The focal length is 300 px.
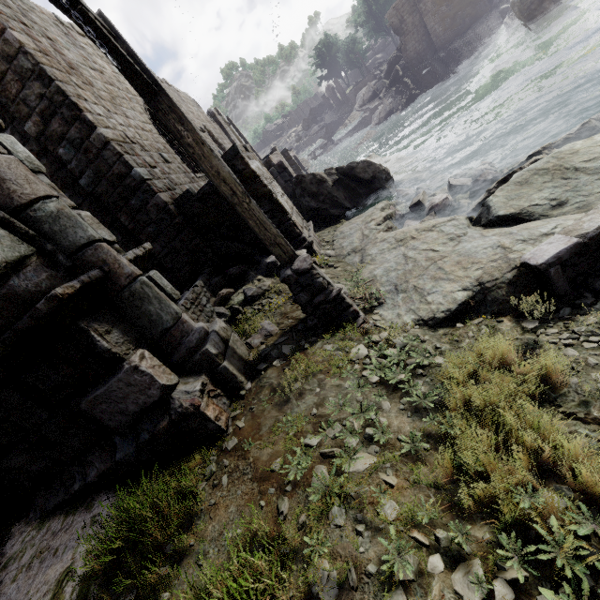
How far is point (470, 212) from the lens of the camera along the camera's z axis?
7.01 meters

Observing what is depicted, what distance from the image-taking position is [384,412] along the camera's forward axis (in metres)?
3.11

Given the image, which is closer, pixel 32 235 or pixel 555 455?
pixel 555 455

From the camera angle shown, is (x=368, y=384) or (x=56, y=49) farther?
(x=56, y=49)

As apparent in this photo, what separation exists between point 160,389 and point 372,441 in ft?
7.95

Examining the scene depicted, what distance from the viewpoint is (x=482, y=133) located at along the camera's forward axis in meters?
12.5

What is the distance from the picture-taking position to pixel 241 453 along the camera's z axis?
3314mm

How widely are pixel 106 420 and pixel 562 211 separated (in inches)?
282

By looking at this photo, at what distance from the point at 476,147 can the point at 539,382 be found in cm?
1254

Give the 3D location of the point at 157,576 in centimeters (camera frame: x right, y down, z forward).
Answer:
(-126, 242, 263)

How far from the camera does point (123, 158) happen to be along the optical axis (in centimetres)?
713

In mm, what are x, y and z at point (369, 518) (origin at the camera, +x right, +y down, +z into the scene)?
(532, 1669, 2287)

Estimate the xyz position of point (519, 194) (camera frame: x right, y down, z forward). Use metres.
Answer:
(3.94, -1.89, 5.38)

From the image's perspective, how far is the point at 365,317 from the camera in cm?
473

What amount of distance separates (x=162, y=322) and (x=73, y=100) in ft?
20.6

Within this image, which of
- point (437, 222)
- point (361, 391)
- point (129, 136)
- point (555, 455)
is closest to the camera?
point (555, 455)

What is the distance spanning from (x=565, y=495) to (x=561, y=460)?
0.22m

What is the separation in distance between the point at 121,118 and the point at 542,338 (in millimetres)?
11582

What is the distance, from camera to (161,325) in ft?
12.9

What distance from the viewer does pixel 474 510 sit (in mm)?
2137

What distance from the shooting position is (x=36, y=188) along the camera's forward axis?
11.2 ft

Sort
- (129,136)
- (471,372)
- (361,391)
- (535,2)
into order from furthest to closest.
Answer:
(535,2) > (129,136) > (361,391) > (471,372)

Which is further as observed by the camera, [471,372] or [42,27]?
[42,27]
